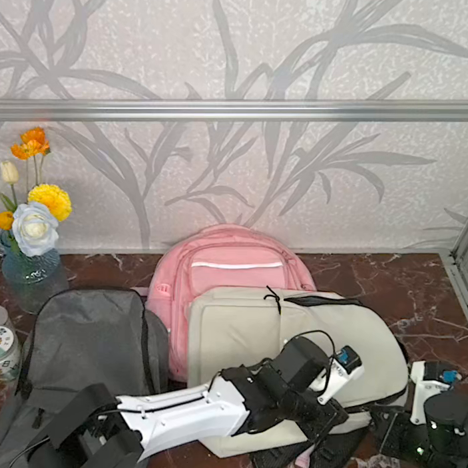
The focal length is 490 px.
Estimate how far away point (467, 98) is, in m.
0.972
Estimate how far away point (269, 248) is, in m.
1.187
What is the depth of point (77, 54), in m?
0.902
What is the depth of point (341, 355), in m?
0.736
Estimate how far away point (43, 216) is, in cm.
81.3
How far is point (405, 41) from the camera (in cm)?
88.9
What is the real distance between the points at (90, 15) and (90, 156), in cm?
28.8
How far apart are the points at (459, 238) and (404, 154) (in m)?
0.313
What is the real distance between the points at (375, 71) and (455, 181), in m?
0.352
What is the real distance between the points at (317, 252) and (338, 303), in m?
0.238
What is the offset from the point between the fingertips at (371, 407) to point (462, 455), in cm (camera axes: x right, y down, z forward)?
3.1, 0.7, -21.4
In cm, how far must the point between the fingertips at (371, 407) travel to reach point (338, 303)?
31.1
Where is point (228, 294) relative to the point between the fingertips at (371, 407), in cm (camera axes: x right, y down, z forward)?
-21.2, -17.7, 26.5
